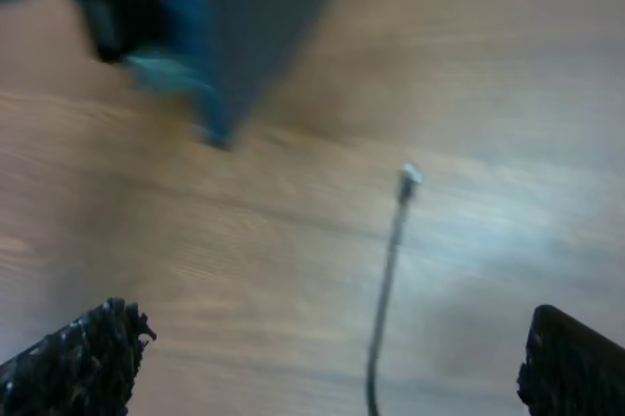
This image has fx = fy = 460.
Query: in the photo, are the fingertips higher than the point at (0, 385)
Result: yes
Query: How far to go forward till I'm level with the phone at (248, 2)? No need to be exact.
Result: about 4 inches
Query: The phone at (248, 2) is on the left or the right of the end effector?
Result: left
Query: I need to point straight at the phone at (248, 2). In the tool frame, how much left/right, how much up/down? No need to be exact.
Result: left: 1 inch and up: 2 inches
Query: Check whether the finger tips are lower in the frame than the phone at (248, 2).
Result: yes
